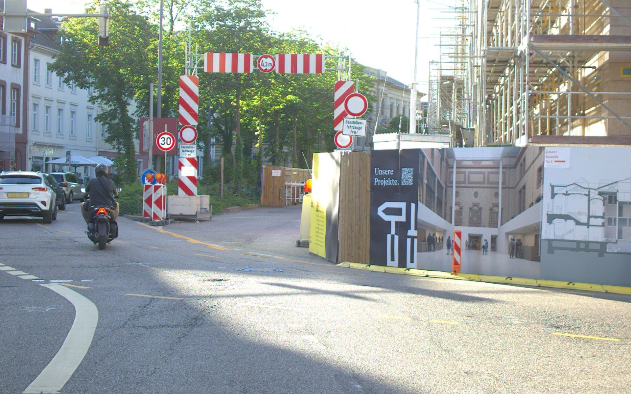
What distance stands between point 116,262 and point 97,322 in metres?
7.49

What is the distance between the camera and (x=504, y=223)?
1714 centimetres

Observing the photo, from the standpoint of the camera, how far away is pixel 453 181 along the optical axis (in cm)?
1790

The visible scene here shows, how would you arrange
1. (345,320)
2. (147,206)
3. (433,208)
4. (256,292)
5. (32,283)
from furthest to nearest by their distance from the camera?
(147,206)
(433,208)
(32,283)
(256,292)
(345,320)

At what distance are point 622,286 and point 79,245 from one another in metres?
11.6

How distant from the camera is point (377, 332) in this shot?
1135 cm

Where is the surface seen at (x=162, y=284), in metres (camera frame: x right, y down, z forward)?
(-2.13, 1.28, 15.86)

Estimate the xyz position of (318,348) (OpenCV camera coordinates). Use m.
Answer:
(0.05, 1.40, 10.19)

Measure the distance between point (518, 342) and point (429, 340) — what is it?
855mm

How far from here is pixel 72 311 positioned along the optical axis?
1289 centimetres

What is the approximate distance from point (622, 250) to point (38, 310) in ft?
26.6

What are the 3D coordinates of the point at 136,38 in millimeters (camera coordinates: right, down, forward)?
(-7744, -6736, 49443)

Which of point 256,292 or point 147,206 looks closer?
point 256,292

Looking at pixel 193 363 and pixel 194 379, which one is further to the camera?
pixel 193 363

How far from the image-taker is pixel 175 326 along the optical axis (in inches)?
457

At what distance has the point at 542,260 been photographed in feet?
54.8

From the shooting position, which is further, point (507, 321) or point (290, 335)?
point (507, 321)

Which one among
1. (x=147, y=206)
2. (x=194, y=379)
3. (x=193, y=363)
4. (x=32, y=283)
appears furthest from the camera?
(x=147, y=206)

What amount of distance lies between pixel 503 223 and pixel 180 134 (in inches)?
771

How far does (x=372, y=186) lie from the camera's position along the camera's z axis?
769 inches

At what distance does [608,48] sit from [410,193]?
7053 millimetres

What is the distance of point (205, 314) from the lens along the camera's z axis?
1258 cm

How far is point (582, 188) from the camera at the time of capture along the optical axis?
16251 millimetres
